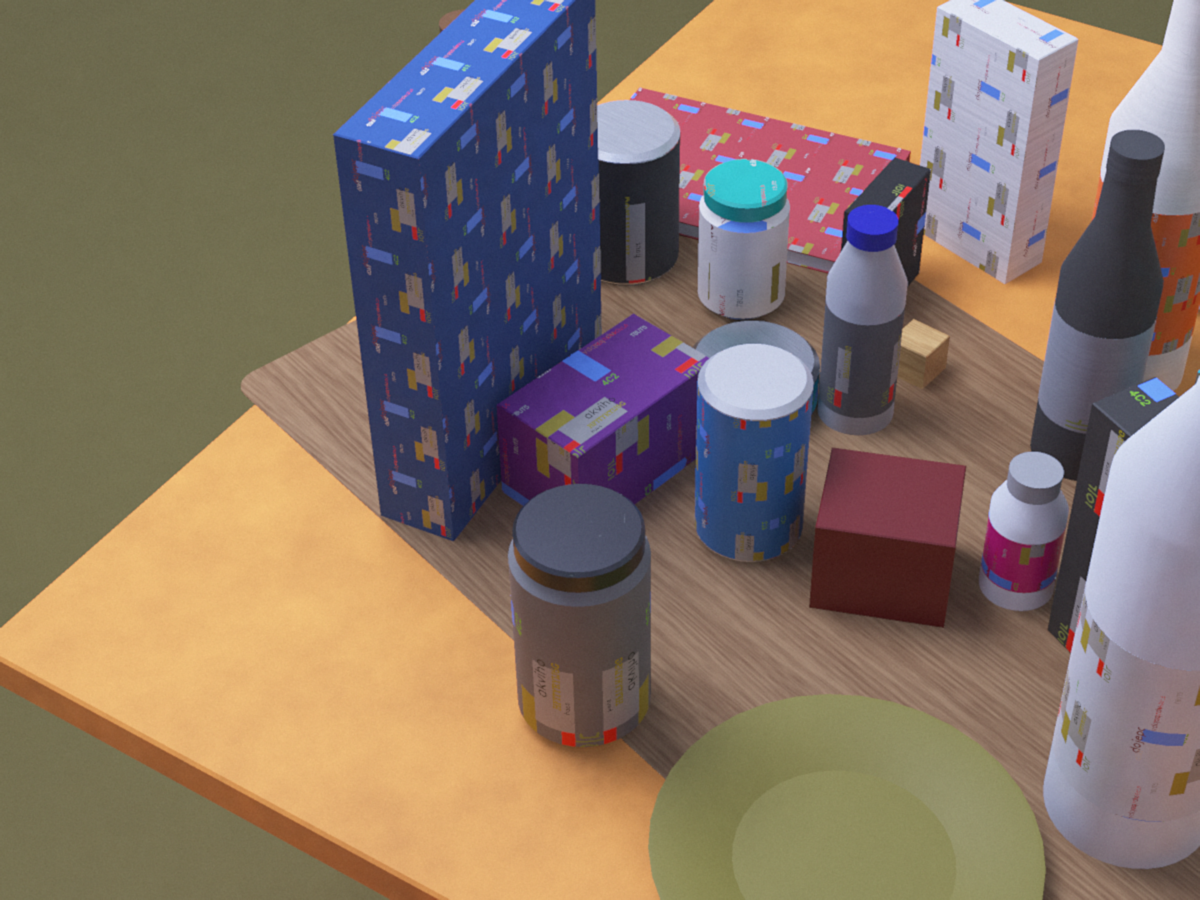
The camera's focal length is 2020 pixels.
The point at 933,623 sits 117 cm from the camera.
Between the box seen at 604,416 and the jar seen at 581,614, the greater distance from the camera belongs to the box.
The range from the camera to the point at 642,483 is 124 cm.
Measured from the camera, the block seen at 922,354 is 131 cm away.
The camera's distance to the point at 1148,295 comes out to 117 cm.
Measured from the camera, the closer of the point at 1082,221 and the point at 608,573 is the point at 608,573.
The point at 1082,119 and the point at 607,605 differ in depth, and the closer of them is the point at 607,605.
A string stretched from the jar seen at 581,614 to the box seen at 604,416 would measure 20 cm.
